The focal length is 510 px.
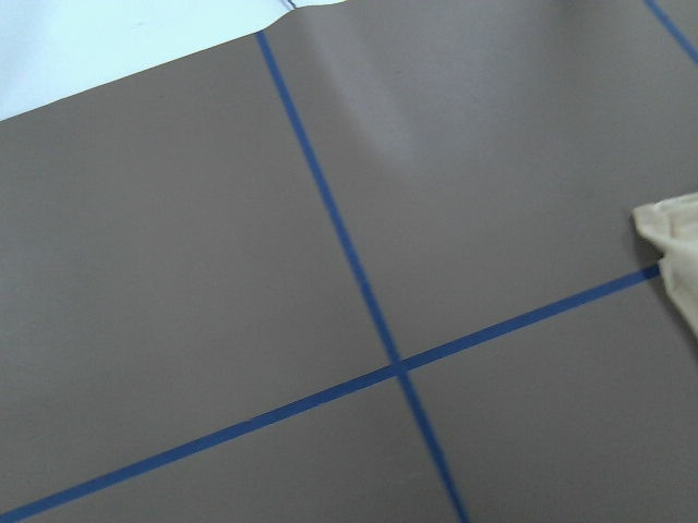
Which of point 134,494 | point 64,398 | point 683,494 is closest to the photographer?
point 683,494

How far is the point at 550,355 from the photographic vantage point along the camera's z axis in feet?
1.351

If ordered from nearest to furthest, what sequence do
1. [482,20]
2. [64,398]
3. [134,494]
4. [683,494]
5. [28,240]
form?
[683,494], [134,494], [64,398], [28,240], [482,20]

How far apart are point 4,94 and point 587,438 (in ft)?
2.700

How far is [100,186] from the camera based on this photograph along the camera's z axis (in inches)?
20.14

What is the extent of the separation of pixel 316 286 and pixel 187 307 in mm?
119

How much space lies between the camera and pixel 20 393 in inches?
17.47

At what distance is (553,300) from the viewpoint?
428mm

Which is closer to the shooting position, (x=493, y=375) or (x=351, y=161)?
(x=493, y=375)

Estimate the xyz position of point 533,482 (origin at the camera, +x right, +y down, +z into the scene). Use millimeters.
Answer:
(139, 164, 381)

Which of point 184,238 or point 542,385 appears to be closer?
point 542,385

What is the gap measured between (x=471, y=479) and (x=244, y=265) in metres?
0.262

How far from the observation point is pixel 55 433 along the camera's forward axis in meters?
0.429

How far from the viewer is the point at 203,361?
1.438 feet

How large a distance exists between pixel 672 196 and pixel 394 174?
0.249m

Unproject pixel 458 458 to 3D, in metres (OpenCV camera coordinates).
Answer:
(0.084, 0.149, 0.391)

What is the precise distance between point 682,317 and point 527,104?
0.239 meters

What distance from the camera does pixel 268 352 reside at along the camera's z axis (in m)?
0.435

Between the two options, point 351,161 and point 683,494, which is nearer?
point 683,494

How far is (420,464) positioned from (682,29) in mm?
501

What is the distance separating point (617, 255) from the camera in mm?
437

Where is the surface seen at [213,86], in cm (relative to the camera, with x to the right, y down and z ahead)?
(-14.6, -19.0, 54.2)

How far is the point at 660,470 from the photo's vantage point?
14.79 inches
